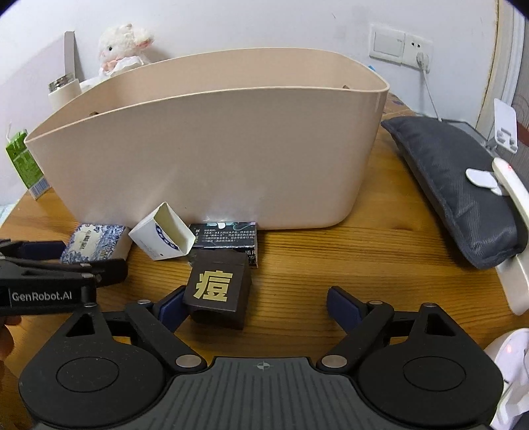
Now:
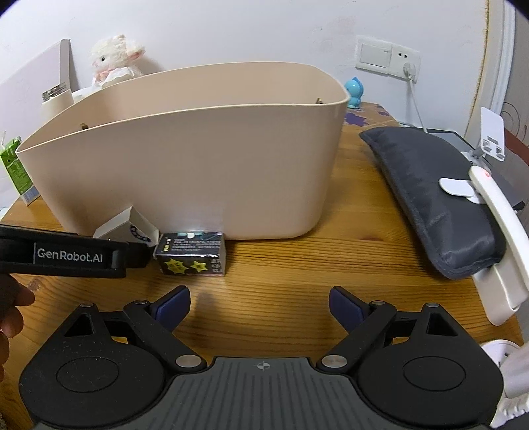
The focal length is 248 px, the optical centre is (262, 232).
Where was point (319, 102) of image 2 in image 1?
[345, 89]
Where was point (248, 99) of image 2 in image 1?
[268, 85]
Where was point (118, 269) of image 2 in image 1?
moved
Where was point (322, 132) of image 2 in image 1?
[366, 119]
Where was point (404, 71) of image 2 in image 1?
[417, 61]
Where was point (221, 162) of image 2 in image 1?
[261, 147]
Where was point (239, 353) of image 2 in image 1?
[278, 349]
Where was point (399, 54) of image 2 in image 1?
[412, 43]
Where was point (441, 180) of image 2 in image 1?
[467, 171]
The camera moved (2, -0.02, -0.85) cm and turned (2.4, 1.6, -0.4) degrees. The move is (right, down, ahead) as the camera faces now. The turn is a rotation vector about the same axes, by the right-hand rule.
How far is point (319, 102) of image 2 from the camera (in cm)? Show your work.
Same point in image 1: (345, 89)
Lens distortion: too large to triangulate
Estimated depth ~ 22.1 cm
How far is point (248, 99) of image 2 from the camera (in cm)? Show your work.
Same point in image 1: (268, 85)
Lens distortion: too large to triangulate
Estimated depth ~ 28.2 cm
